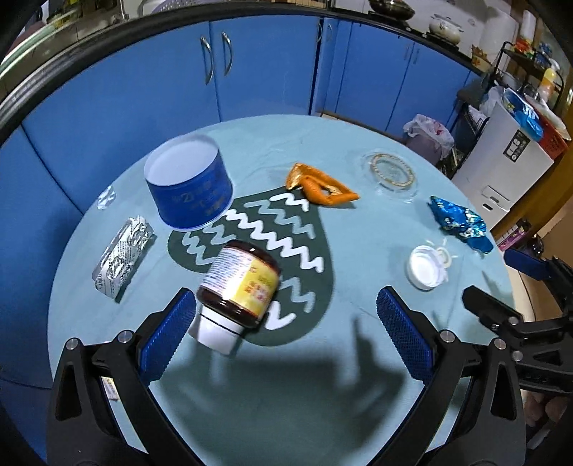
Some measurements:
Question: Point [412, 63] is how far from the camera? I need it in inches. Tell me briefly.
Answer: Looks like 33.2 inches.

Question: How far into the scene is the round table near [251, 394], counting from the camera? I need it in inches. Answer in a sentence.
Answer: That's 4.6 inches.

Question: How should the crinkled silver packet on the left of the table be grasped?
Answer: It should be pinched gently along its narrow sides so that the wrapper is not crushed or torn.

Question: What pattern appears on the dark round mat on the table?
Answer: The mat bears pale zigzag lines on a dark background.

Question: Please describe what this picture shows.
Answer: Black robotic grippers with blue pads are positioned over a pale blue round table holding a patterned mat, a jar, wrappers and other small items, with blue cabinets in the background.

